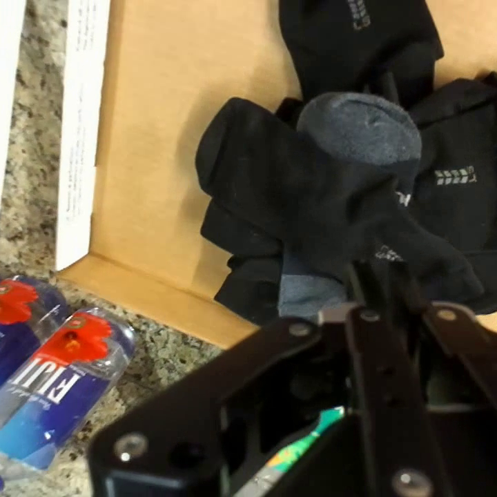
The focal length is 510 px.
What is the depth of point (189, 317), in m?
0.405
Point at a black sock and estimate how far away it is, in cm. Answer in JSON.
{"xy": [316, 199], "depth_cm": 29.7}
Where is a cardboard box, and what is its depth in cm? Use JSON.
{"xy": [196, 52], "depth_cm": 32.8}
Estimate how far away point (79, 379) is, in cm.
39.4
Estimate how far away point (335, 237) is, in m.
0.304
